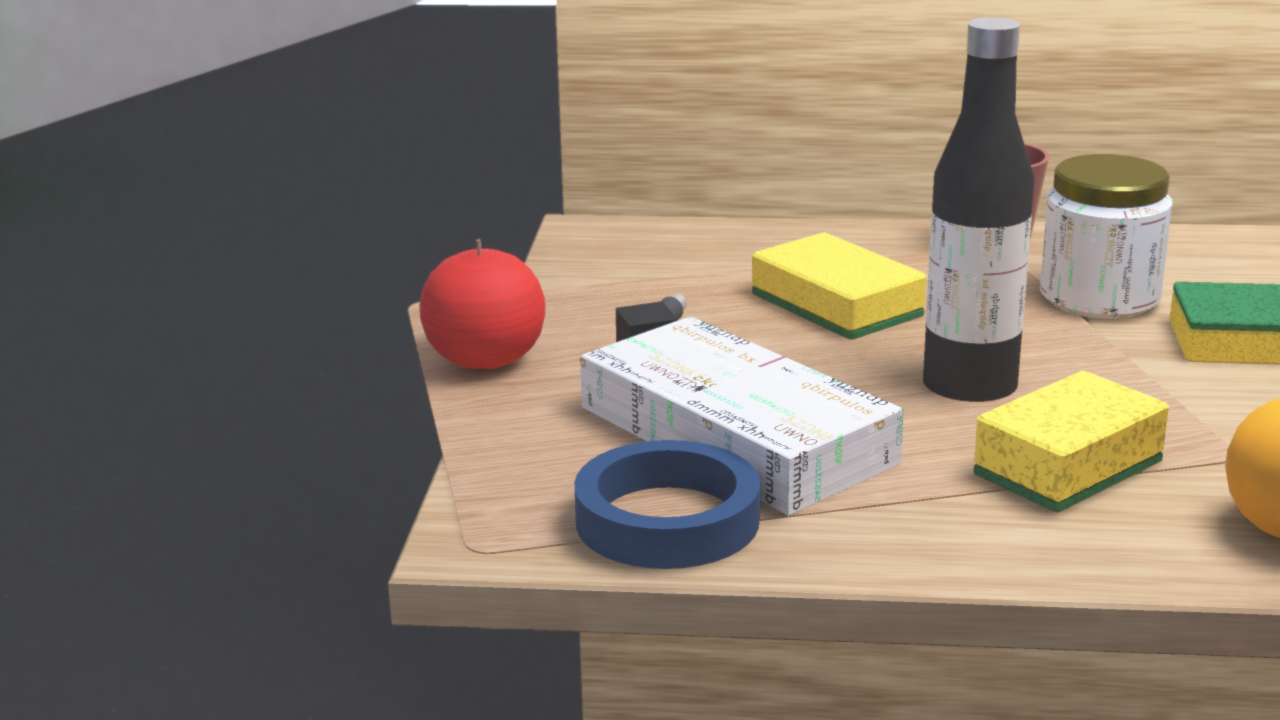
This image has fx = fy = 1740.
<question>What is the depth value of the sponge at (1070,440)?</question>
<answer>Around 95.5cm</answer>
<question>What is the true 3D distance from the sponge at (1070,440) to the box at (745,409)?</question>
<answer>Around 18.2cm</answer>
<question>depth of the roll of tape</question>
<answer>Around 90.4cm</answer>
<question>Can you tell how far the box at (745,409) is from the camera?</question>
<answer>Around 100.0cm</answer>
